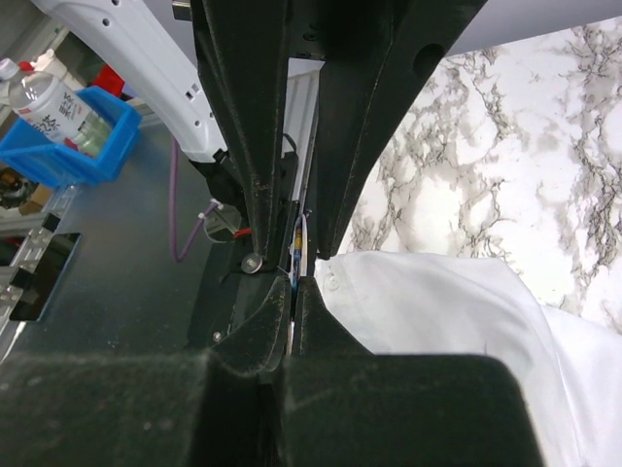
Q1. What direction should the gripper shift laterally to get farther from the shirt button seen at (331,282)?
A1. Left.

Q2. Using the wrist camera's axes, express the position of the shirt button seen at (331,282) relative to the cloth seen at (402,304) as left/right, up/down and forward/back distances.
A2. Left by 5.1 cm, up by 1.5 cm, forward by 0.0 cm.

